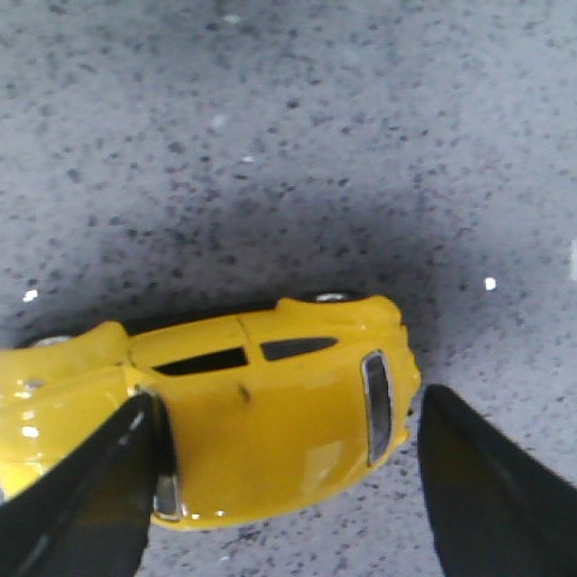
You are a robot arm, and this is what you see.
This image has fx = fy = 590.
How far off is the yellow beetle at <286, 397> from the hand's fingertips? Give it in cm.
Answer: 0.9 cm
